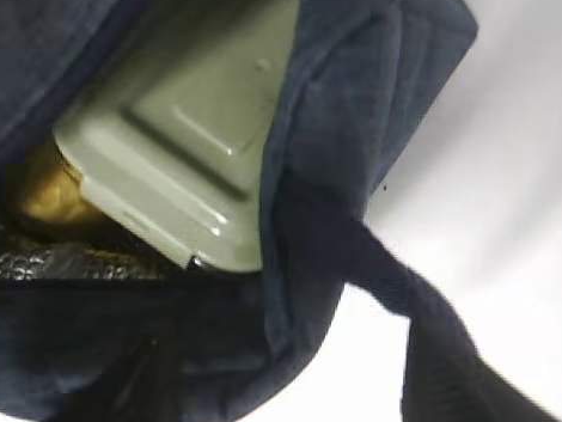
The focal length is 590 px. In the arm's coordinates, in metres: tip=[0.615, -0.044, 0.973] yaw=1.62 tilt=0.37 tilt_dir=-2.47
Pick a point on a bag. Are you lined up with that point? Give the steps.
Bag: at (7, 44)
Where the gripper would land: (361, 244)
Offset right in the picture: about -0.062 m
Offset up in the picture: about 0.065 m
Picture right, in the arm's axes = (cos(yaw), sin(yaw)) = (cos(1.62), sin(1.62)) = (-0.049, 0.999)
Picture up, in the arm's axes = (-sin(yaw), cos(yaw)) = (-0.999, -0.049)
Move = offset right * picture right + offset up * picture up = -0.062 * (-0.049, 0.999) + 0.065 * (-0.999, -0.049) = (-0.062, -0.065) m
Target = tip + move = (0.615, -0.044) + (-0.062, -0.065) = (0.553, -0.109) m
Length of the move = sqrt((-0.062)^2 + (-0.065)^2) = 0.090 m
Lined up (within 0.02 m)? 0.090 >= 0.02, so no
